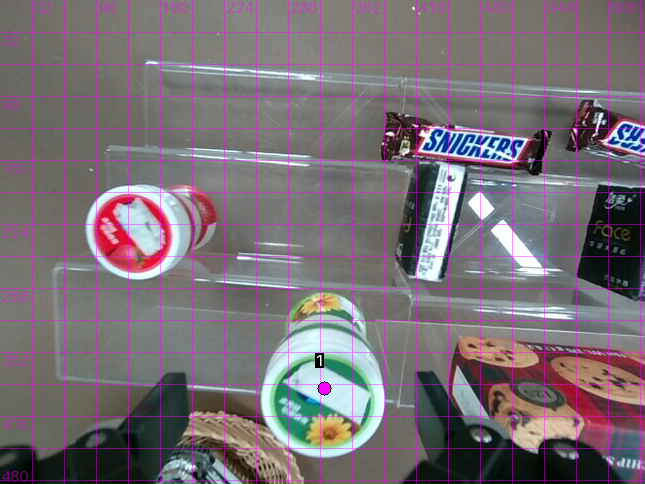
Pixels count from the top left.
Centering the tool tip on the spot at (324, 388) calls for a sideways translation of 0.8 centimeters right.
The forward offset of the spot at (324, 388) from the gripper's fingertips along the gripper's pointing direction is 1.1 centimeters.
